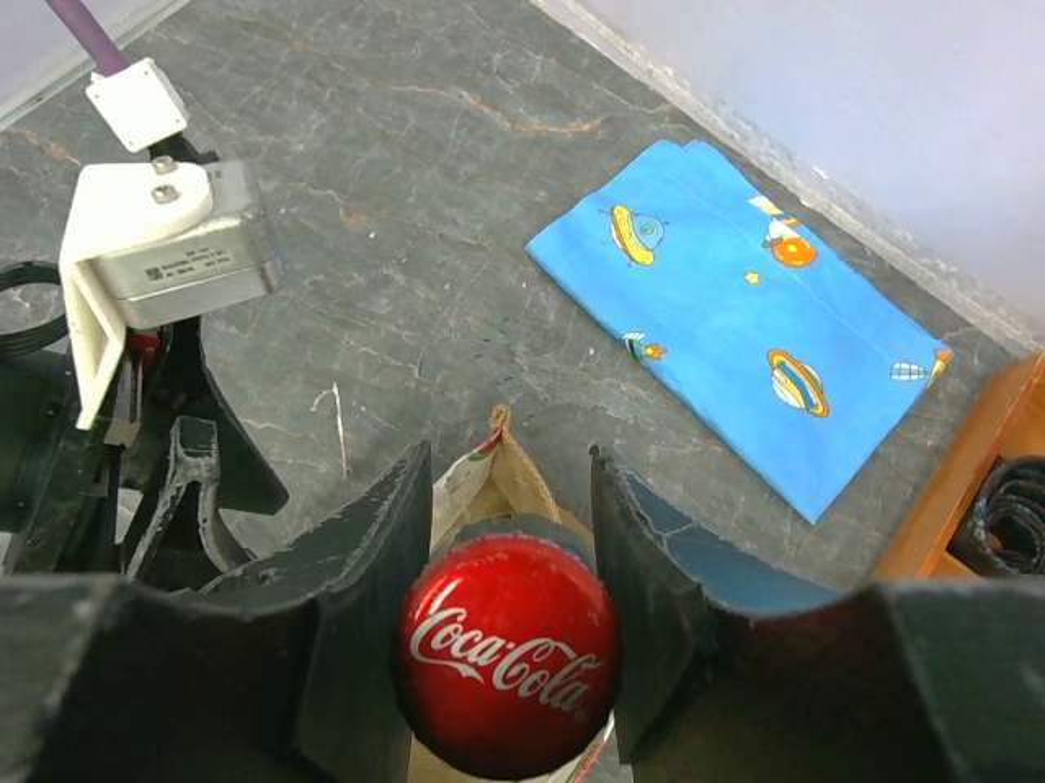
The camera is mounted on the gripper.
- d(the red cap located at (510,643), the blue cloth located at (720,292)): 437 mm.
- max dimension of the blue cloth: 282 mm.
